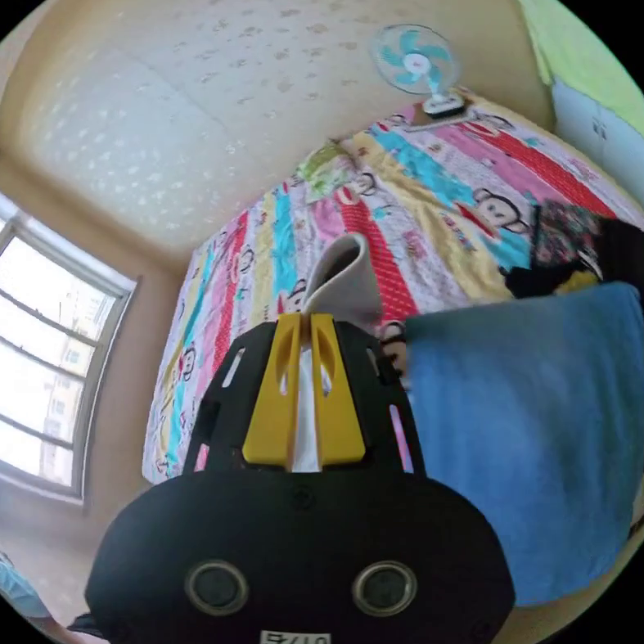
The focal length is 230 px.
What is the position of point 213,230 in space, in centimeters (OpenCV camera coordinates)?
(-105.9, -91.6, 201.4)

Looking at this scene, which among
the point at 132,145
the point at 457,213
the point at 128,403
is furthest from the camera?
the point at 128,403

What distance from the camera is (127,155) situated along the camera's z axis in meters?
1.160

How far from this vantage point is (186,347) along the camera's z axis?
137.9 cm

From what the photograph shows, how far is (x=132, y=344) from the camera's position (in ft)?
5.766

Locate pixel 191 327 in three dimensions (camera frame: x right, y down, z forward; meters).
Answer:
(-0.920, 0.041, 1.452)

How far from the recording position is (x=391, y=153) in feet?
3.506

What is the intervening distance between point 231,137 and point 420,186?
1.411 meters

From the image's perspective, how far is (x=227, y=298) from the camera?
1.332 meters

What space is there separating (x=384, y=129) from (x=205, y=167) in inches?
54.95

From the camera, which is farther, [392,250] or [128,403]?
[128,403]

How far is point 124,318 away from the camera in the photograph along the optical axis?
176.6 centimetres

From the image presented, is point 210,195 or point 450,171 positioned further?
point 210,195

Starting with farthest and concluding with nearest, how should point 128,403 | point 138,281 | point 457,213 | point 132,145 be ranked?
point 138,281
point 128,403
point 132,145
point 457,213

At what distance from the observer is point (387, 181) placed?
3.220 feet

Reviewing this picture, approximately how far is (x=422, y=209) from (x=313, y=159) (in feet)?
3.125

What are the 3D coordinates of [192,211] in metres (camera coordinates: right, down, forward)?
(-1.197, -1.045, 1.794)

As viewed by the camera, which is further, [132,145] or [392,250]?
[132,145]

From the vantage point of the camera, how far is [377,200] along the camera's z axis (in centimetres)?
96.0

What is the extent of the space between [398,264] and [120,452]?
247.4 cm

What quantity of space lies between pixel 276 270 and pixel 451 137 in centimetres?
118.9

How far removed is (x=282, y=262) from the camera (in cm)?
116.4

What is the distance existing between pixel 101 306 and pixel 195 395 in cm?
198.5
